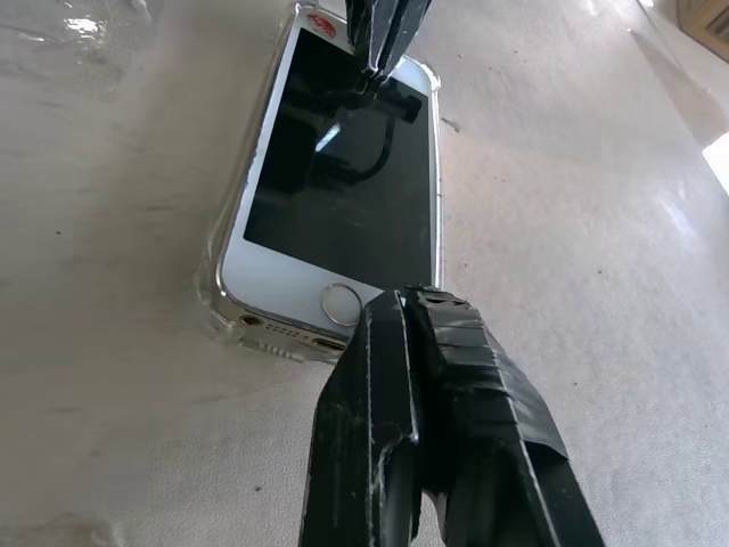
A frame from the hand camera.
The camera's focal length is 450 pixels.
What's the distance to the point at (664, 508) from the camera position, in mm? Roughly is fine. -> About 139 mm.
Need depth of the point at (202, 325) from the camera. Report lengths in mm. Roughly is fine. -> About 102 mm.
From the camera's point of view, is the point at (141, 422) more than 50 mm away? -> Yes.
